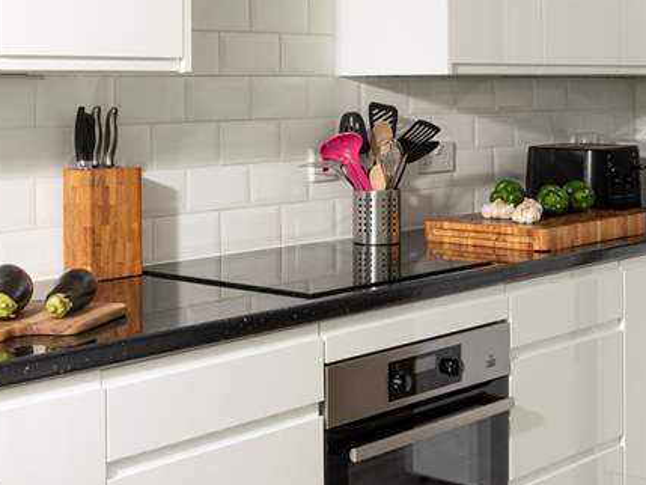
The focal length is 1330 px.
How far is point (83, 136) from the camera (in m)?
2.818
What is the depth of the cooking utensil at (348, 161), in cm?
335.5
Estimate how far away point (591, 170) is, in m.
3.895
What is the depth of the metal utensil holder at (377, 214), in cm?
332.4
